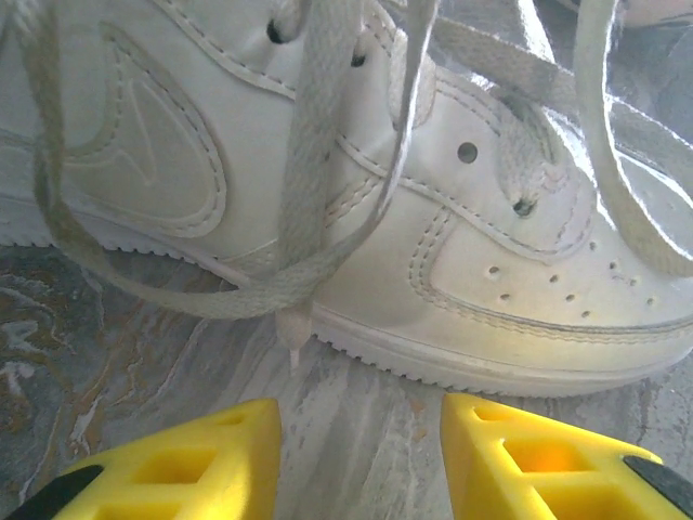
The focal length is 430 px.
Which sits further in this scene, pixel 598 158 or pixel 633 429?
pixel 633 429

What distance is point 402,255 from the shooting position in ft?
0.274

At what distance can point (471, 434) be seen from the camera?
7.2 cm

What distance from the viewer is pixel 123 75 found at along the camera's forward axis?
65 millimetres

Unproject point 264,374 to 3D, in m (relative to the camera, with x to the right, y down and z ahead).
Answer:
(-0.025, 0.033, 0.124)

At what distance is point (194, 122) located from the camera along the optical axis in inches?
2.69

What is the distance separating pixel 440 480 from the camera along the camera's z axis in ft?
0.390

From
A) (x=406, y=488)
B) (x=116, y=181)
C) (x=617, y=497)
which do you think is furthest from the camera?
(x=406, y=488)

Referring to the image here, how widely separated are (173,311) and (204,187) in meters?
0.065

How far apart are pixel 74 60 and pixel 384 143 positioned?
50 millimetres

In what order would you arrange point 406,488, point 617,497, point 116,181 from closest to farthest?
point 617,497 → point 116,181 → point 406,488

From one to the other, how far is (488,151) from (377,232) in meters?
0.025

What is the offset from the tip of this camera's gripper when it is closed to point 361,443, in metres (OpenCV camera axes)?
(0.001, 0.017, 0.027)

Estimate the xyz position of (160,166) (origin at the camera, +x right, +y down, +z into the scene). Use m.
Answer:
(-0.033, -0.016, 0.074)

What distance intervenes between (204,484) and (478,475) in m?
0.042

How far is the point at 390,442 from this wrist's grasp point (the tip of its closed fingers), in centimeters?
3.4

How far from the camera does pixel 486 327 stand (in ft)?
0.315

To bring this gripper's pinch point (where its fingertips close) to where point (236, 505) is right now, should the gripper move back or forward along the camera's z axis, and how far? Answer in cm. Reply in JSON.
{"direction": "back", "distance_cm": 2.9}

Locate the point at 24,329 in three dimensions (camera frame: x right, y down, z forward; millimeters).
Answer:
(-92, 19, 118)

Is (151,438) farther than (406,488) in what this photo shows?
No

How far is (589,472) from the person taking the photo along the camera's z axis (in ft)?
0.198

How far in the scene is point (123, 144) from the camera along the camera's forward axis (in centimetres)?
7.2

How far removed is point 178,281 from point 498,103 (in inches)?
4.07

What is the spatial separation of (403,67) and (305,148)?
21mm

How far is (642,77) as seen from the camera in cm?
22.1

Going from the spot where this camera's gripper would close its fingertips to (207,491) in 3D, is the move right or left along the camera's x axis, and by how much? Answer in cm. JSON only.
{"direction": "left", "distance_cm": 2.1}

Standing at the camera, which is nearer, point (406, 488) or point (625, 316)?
point (625, 316)
